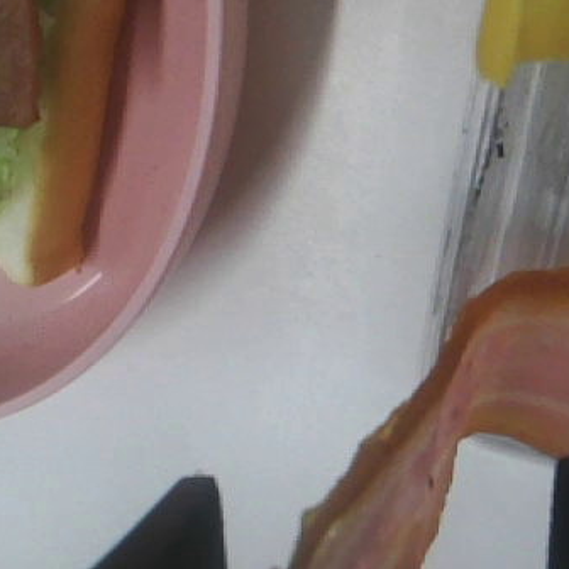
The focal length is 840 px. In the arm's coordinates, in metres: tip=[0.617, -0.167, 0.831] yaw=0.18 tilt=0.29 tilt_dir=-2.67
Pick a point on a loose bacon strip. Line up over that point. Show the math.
Loose bacon strip: at (549, 380)
Where the gripper would land: (372, 528)
Offset right in the picture ~ 0.021 m
Offset up in the picture ~ -0.010 m, ignoring height (the point only appears above the landing spot because of the viewpoint)
Picture right, in the arm's axes = (cos(yaw), sin(yaw)) = (cos(0.18), sin(0.18)) = (0.984, 0.179)
Picture up, in the arm's axes = (-sin(yaw), cos(yaw)) = (-0.179, 0.984)
Move = offset right * picture right + offset up * picture up = 0.021 * (0.984, 0.179) + (-0.010) * (-0.179, 0.984) = (0.022, -0.006) m
Target = tip + move = (0.617, -0.167) + (0.022, -0.006) = (0.639, -0.173) m
Distance to move = sqrt(0.022**2 + (-0.006)**2) = 0.023 m
Lined up before the move (within 0.02 m)? 0.023 >= 0.02, so no
